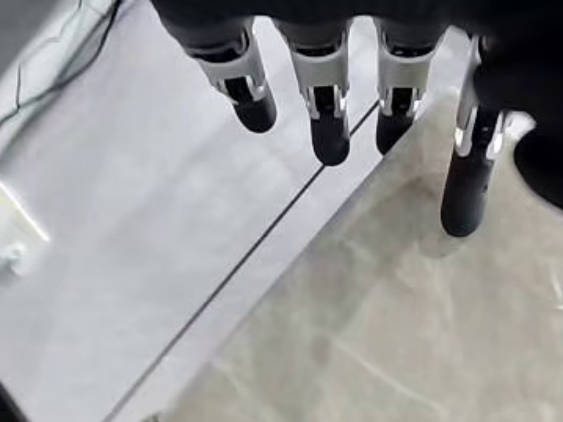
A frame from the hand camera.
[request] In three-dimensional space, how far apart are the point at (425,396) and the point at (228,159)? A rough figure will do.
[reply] roughly 579 millimeters
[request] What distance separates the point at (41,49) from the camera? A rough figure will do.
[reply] That's 743 millimeters.
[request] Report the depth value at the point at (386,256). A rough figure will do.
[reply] Approximately 171 millimeters.
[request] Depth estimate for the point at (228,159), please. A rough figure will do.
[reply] Depth: 710 millimeters.
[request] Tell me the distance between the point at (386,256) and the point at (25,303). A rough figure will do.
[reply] Looks like 766 millimeters.
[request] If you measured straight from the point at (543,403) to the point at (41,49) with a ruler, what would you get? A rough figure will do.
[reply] It's about 775 millimeters.
